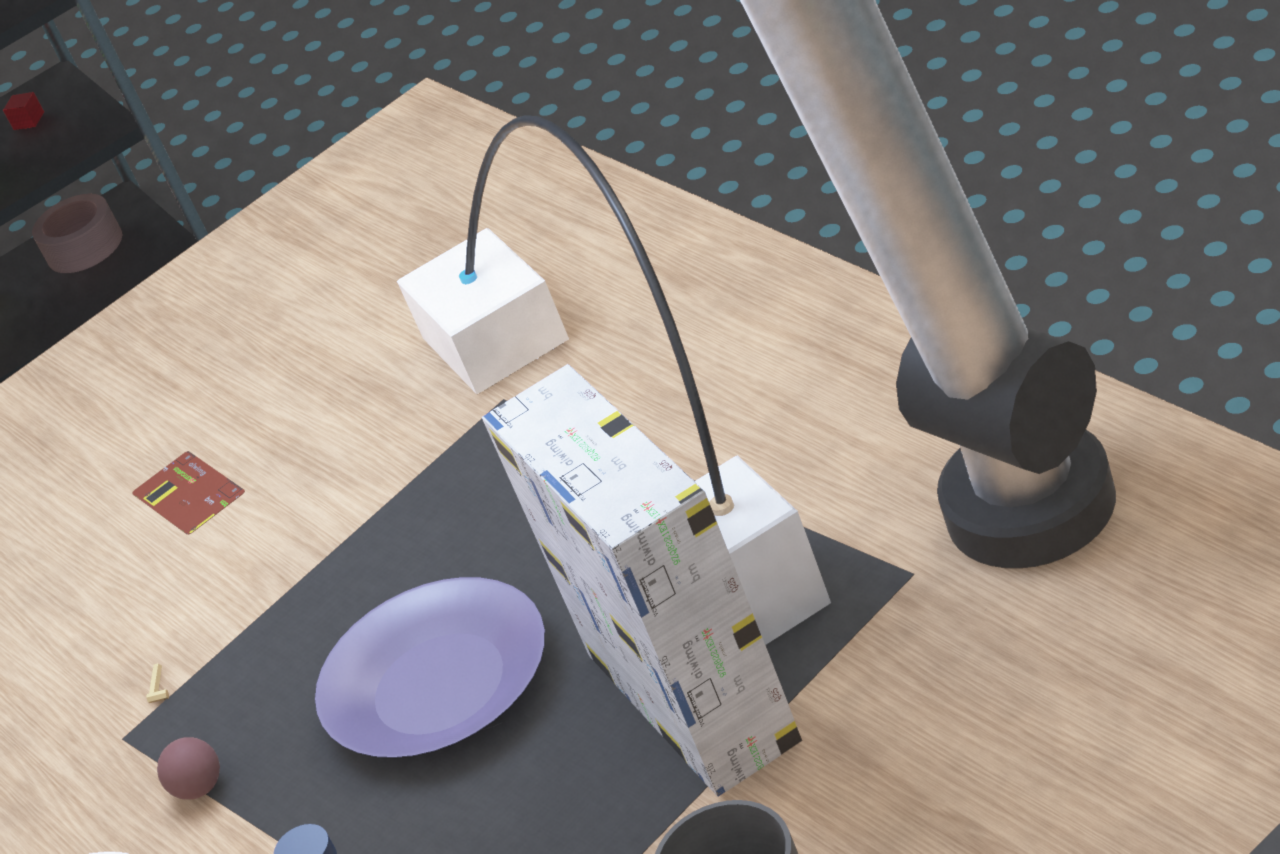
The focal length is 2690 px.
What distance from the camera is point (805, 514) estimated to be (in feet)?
5.78

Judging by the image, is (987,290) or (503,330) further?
(503,330)

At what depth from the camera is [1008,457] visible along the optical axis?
159.9cm

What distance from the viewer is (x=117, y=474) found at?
2032mm

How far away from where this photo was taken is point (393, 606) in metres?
1.79

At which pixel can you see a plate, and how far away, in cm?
(429, 667), 175.4 cm

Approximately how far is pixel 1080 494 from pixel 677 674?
0.29 meters

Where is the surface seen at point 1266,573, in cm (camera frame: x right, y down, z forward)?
(37.3, 8.7, 159.9)

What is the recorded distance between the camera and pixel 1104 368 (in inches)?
107.63

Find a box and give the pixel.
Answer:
[645,577]

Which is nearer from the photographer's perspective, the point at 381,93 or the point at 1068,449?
the point at 1068,449

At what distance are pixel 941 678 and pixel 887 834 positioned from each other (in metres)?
0.12

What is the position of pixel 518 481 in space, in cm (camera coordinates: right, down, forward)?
(-7.3, 3.3, 160.3)

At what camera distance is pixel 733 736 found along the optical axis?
1.58 metres

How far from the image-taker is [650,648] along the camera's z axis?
152.6 cm

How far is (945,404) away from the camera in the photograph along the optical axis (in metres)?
1.61

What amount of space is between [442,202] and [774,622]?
0.64 metres

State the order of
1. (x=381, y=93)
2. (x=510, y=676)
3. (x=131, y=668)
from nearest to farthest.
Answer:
(x=510, y=676) → (x=131, y=668) → (x=381, y=93)

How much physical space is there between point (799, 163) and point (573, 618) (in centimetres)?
155.7
